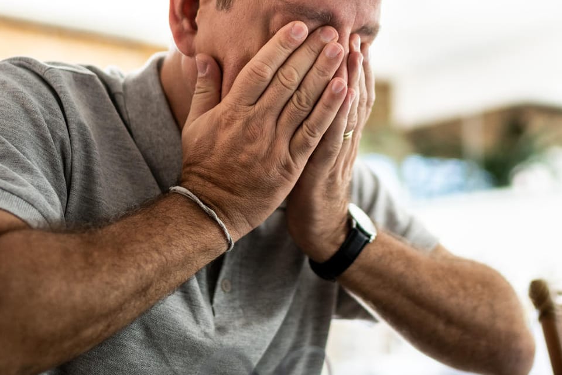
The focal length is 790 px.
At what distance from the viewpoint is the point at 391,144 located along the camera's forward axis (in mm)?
7016

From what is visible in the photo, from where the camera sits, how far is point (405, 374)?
297cm

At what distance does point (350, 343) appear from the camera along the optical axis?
403cm

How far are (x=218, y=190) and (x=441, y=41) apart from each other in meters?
5.69

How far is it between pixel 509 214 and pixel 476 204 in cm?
36

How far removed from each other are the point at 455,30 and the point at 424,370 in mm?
3594

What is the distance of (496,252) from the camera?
5.96 meters

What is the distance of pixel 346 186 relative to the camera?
1018 mm

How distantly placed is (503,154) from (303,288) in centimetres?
547

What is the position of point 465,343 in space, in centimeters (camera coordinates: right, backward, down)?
(25, -107, 21)

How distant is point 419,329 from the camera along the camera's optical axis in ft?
3.49

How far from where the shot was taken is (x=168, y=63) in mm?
1091

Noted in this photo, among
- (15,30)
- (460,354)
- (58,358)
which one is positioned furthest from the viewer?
(15,30)

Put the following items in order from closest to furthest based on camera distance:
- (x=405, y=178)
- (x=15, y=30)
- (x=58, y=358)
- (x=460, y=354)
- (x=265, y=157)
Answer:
(x=58, y=358) < (x=265, y=157) < (x=460, y=354) < (x=15, y=30) < (x=405, y=178)

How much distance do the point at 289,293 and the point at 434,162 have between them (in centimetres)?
594

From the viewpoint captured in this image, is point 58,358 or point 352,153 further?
point 352,153

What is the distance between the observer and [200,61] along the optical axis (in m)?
0.99

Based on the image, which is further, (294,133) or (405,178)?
(405,178)

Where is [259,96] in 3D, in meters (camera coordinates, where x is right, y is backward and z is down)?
(-0.02, -0.89, -0.10)

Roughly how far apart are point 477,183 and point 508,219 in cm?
63

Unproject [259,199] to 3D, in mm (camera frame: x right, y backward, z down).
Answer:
(-23, -867, 13)

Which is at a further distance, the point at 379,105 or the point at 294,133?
the point at 379,105

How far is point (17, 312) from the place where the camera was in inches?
25.9
